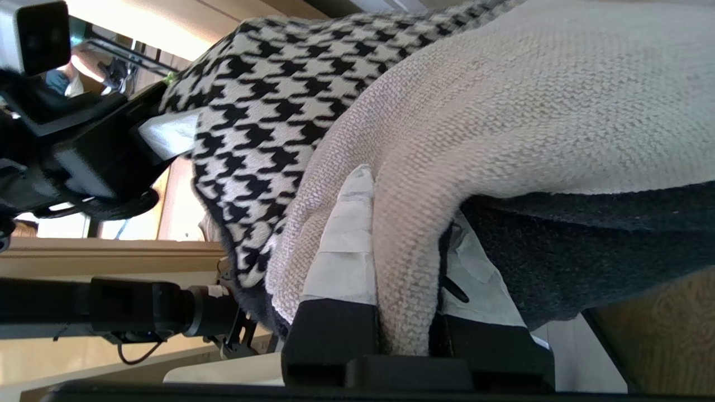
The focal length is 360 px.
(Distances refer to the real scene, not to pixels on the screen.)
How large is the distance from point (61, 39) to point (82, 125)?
0.07m

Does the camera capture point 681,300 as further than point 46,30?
Yes

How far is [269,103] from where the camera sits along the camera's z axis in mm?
201

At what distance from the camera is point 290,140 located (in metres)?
0.19

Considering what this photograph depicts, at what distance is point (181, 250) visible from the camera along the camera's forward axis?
137.7 cm

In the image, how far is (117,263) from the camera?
1.16 meters

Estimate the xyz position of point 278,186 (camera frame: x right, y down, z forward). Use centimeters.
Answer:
(-4.3, -0.8, 18.8)

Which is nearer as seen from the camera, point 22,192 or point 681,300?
point 22,192

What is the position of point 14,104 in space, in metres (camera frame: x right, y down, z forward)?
(-0.234, -0.065, 0.240)

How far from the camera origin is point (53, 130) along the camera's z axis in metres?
0.24

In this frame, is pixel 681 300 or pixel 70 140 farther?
pixel 681 300

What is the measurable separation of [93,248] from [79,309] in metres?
0.71

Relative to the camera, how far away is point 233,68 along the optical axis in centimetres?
21.3

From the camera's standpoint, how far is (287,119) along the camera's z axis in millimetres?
196

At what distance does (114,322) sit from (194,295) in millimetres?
128

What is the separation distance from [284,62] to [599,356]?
0.52 meters

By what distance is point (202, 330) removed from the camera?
0.63m
